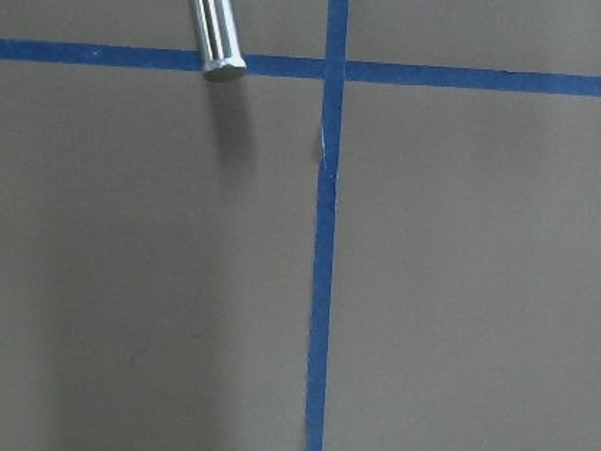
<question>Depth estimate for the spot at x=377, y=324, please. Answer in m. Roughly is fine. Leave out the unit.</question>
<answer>0.34</answer>
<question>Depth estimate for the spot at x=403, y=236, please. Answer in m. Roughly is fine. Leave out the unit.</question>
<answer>0.34</answer>
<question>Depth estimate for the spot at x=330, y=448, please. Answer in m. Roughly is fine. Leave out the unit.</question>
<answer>0.34</answer>
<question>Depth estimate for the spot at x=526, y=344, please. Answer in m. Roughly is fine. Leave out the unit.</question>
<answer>0.34</answer>
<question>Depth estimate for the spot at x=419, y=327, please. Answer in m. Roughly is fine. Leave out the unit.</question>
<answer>0.34</answer>
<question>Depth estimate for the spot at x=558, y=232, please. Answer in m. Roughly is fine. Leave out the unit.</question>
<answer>0.34</answer>
